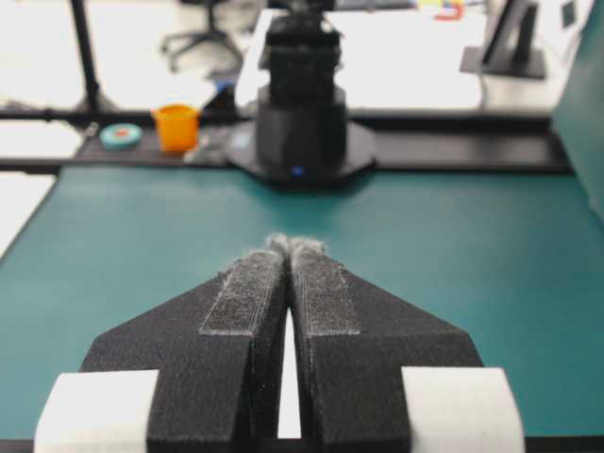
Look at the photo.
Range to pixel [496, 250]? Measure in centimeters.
68 centimeters, roughly.
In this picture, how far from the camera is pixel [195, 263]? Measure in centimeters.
64 centimeters, roughly.
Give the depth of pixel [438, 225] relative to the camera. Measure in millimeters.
Estimated at 720 millimeters.
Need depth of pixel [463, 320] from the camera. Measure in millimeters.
About 576 millimeters from the camera.
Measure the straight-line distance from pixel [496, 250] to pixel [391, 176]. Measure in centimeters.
Around 20 centimeters.
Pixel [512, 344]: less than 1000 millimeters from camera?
yes
